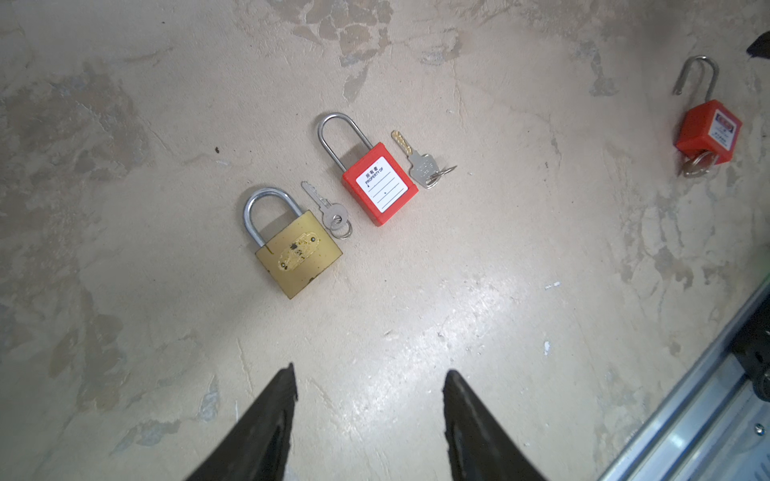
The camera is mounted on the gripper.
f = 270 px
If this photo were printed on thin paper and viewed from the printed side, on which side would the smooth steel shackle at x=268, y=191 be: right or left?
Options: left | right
left
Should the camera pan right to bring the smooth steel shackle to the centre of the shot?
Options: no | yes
no
